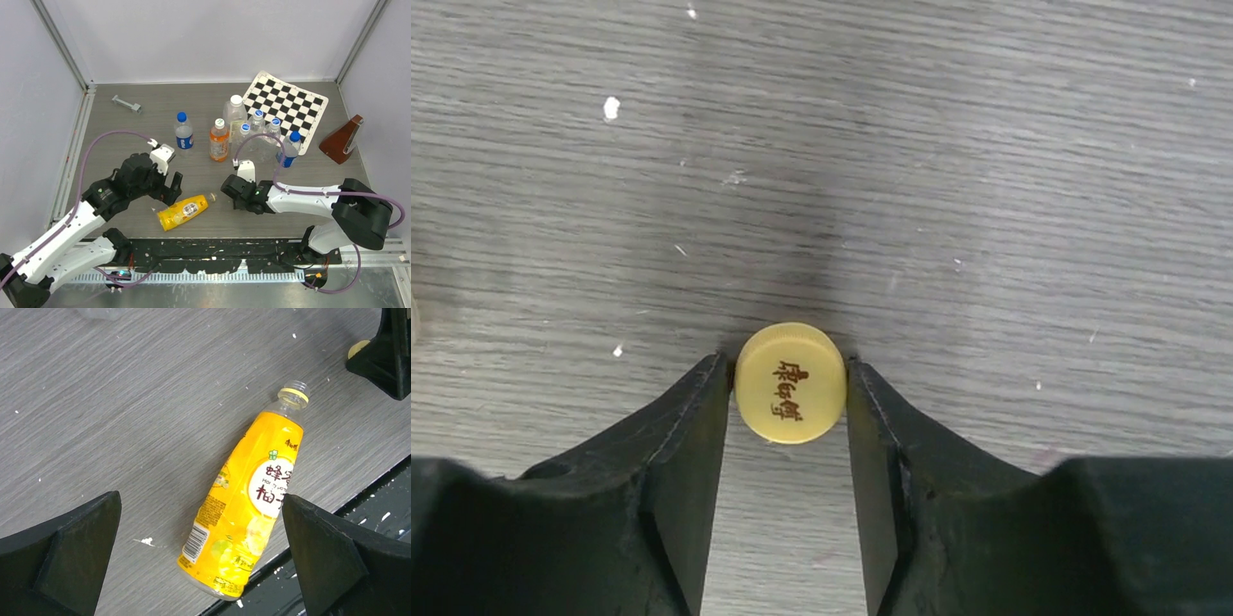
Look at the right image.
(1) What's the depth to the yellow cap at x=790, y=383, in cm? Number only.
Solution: 13.9
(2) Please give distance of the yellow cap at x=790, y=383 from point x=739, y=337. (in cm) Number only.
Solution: 2.0
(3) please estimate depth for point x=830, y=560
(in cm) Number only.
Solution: 17.0
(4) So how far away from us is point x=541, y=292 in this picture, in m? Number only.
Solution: 0.142
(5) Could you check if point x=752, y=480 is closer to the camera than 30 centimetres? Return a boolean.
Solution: true
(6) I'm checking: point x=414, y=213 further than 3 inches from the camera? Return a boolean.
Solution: true
